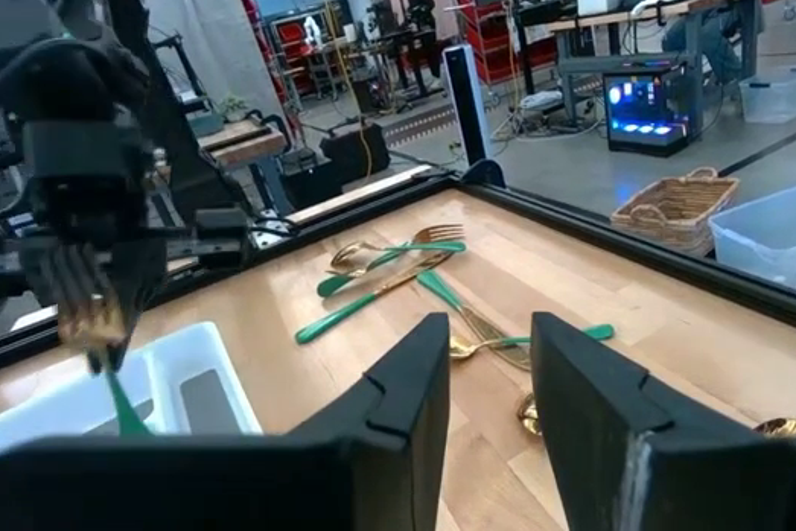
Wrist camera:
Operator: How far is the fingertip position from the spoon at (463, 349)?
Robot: ~33.7 centimeters
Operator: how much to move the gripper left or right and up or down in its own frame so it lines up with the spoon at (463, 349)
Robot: 0.4 centimeters to the right, 17.5 centimeters down
